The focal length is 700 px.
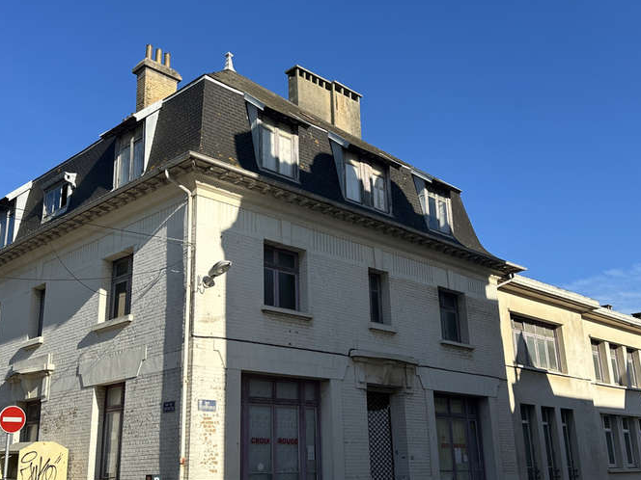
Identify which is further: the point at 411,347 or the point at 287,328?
the point at 411,347

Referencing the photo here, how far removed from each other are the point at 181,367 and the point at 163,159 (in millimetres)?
4697

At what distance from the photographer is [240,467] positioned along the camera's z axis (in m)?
13.4

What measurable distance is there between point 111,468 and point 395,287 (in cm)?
807

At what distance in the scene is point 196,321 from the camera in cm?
1316

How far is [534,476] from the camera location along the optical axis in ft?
70.0

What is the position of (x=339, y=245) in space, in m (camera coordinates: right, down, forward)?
(0.45, 0.13, 16.77)

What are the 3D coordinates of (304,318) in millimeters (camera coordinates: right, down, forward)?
(-350, 1709, 15189)

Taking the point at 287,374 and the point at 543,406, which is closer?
the point at 287,374

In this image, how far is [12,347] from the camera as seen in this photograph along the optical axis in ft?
60.7

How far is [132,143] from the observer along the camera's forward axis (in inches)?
643

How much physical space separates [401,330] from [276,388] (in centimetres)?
436

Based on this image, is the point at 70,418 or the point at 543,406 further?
the point at 543,406

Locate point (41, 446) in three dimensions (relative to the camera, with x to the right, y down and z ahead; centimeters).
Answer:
(-590, 437, 1458)

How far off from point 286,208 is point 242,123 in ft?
7.14

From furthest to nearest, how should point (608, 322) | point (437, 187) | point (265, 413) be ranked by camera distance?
point (608, 322) → point (437, 187) → point (265, 413)

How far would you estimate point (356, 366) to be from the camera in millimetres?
16042

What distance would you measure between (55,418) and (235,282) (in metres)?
5.78

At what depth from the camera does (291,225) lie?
15.7 m

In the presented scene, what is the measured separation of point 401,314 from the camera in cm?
1790

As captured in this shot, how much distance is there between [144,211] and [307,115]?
696cm

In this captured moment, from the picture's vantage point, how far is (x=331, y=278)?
16312 mm

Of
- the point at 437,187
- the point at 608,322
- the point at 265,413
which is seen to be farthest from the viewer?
the point at 608,322
